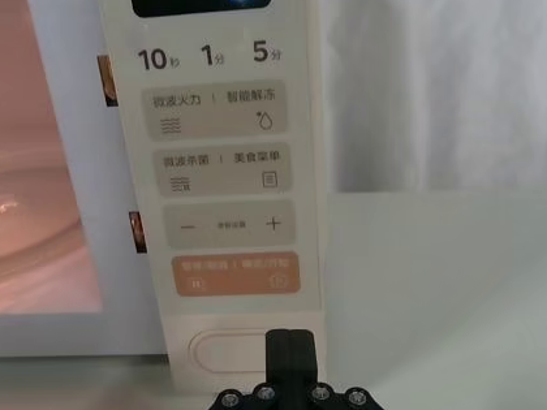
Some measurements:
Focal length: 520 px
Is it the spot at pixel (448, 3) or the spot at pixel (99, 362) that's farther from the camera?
The spot at pixel (448, 3)
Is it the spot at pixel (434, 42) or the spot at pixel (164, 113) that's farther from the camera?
The spot at pixel (434, 42)
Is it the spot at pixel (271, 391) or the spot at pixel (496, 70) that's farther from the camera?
The spot at pixel (496, 70)
